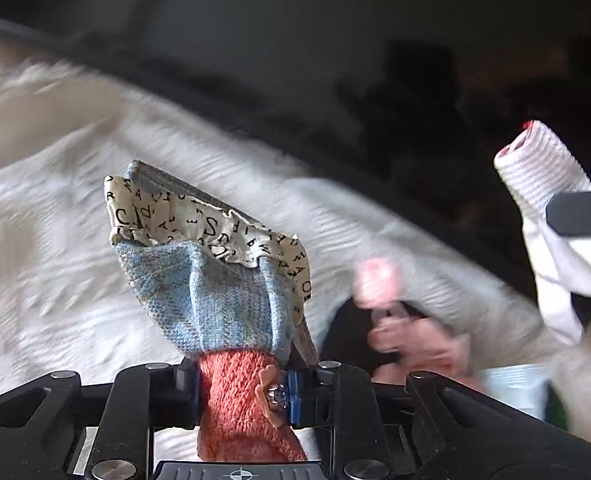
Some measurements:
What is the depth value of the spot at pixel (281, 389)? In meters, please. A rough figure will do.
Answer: 0.11 m.
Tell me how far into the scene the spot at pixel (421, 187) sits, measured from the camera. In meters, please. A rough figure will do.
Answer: The spot at pixel (421, 187) sits about 0.33 m away.
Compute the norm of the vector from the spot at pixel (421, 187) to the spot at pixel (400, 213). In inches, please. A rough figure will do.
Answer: Around 1 in, point to point.
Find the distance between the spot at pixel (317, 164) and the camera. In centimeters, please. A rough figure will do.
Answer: Maybe 35 cm.
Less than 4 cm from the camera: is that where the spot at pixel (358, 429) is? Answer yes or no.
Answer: no
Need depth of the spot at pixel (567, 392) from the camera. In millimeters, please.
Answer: 368 mm or so.
